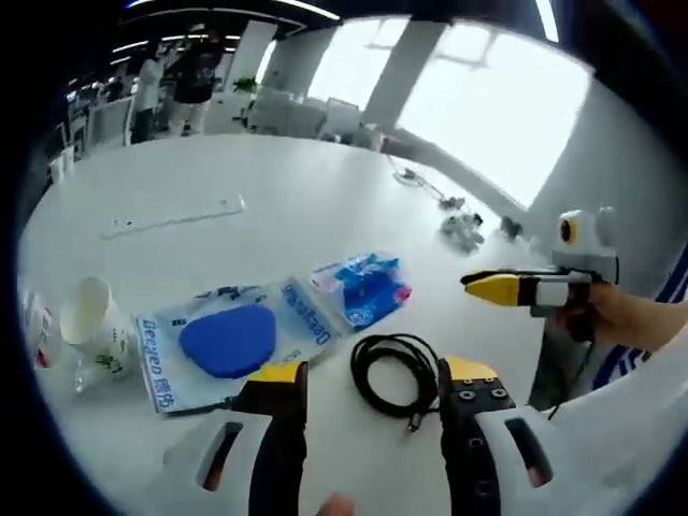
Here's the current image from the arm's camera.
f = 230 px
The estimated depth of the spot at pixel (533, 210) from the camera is 158.9 cm.
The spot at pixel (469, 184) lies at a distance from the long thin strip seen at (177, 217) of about 226.5 cm.
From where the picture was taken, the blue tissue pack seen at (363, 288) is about 31.0 cm away.
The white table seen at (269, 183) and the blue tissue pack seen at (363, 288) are 35.5 cm apart.
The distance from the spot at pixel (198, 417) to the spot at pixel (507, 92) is 266.4 cm.
